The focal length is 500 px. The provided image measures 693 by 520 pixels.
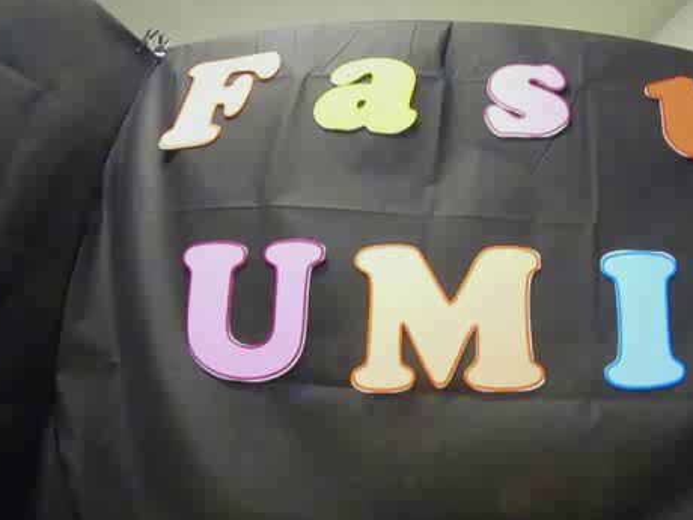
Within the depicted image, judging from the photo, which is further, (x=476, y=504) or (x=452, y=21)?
(x=452, y=21)

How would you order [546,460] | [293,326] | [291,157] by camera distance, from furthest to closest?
[291,157], [293,326], [546,460]

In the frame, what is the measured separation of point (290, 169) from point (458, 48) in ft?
1.709

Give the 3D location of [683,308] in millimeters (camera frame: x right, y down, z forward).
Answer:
(628, 76, 780)

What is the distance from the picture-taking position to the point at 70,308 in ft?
3.187

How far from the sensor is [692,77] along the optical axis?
967mm

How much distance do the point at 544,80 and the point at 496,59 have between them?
0.423ft

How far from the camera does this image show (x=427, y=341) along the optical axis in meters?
0.851

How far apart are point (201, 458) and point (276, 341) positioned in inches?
11.65

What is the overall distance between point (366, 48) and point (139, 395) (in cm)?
99.5

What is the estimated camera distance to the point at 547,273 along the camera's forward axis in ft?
2.818

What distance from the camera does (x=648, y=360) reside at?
0.761 meters

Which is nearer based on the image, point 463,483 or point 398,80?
point 463,483

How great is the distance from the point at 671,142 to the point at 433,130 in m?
0.523

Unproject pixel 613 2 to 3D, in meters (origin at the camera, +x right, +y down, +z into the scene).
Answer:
(1.196, -1.617, 1.994)

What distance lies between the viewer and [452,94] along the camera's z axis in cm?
104.1

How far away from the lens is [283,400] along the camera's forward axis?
2.829 ft

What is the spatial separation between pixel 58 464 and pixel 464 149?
1125 mm

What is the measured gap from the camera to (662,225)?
0.848 metres

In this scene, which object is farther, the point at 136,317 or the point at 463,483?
the point at 136,317

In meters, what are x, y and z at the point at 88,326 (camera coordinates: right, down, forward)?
(-0.557, 0.119, 0.947)

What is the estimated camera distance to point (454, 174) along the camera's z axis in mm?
967

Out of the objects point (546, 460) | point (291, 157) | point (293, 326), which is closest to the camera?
point (546, 460)
